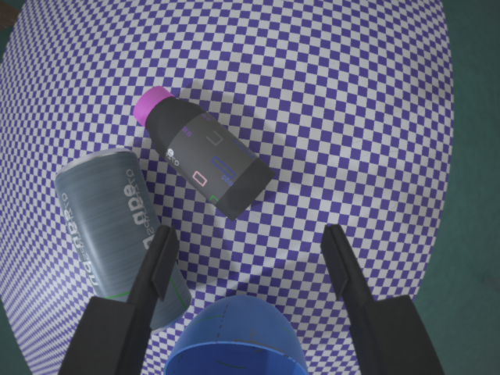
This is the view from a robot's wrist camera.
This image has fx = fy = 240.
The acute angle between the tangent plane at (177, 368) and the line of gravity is 3°.
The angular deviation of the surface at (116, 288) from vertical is 79°.
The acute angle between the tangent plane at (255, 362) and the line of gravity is 21°.
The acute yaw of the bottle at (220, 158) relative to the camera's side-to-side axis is 42°.
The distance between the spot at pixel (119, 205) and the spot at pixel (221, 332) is 9 centimetres.
